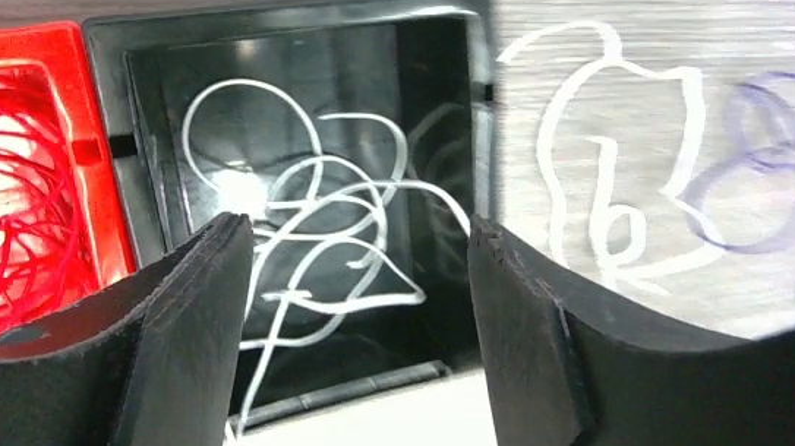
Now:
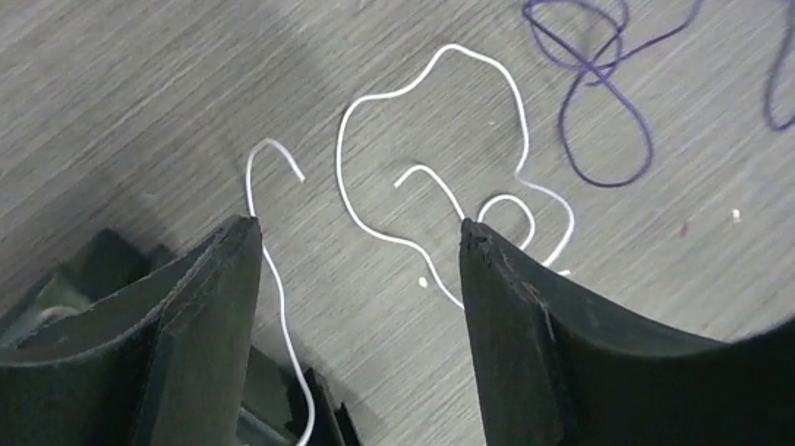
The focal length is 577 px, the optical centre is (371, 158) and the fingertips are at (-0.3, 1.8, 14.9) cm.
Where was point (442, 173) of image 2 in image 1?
[609, 159]
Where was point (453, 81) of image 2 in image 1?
[660, 99]
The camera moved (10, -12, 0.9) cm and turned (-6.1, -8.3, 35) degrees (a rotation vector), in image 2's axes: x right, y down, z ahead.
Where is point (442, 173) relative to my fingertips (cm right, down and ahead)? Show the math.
In image 1: (609, 159)
Lens distortion: small
With the camera's turn undone = (609, 159) rotated by (6.1, 8.3, -35) degrees = (647, -77)
Disparity in y = -77 − 173 = -250 px
Pixels from centre = -77 − 158 = -235 px
Depth = (focal length × move down − pixels from centre × move ahead) ÷ disparity = (577 × (-12) − (-235) × 0.9) ÷ (-250) = (-6924 − (-211.5)) ÷ (-250) = -6712.5 ÷ (-250) = 26.9 cm
Right of the camera = (x − centre x) × depth ÷ focal length = (442 − 371) × 26.9 ÷ 577 = 3.3 cm
Down from the camera = (y − centre y) × depth ÷ focal length = (173 − 158) × 26.9 ÷ 577 = 0.7 cm
From the fingertips = (right, down, depth) − fingertips = (3.3, 0.7, 26.9) − (-0.3, 1.8, 14.9) = (3.6, -1.1, 12.0) cm
Between the fingers? no
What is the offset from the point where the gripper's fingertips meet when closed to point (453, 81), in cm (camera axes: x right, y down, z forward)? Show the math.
In image 1: (660, 99)
Lens distortion: small
With the camera's turn undone = (660, 99) rotated by (6.1, 8.3, -35) degrees = (661, -169)
Disparity in y = -169 − 81 = -250 px
Pixels from centre = -169 − 158 = -327 px
Depth = (focal length × move down − pixels from centre × move ahead) ÷ disparity = (577 × (-12) − (-327) × 0.9) ÷ (-250) = (-6924 − (-294.3)) ÷ (-250) = -6629.7 ÷ (-250) = 26.5 cm
Right of the camera = (x − centre x) × depth ÷ focal length = (453 − 371) × 26.5 ÷ 577 = 3.8 cm
Down from the camera = (y − centre y) × depth ÷ focal length = (81 − 158) × 26.5 ÷ 577 = -3.5 cm
From the fingertips = (right, down, depth) − fingertips = (3.8, -3.5, 26.5) − (-0.3, 1.8, 14.9) = (4.1, -5.3, 11.6) cm
Between the fingers? no
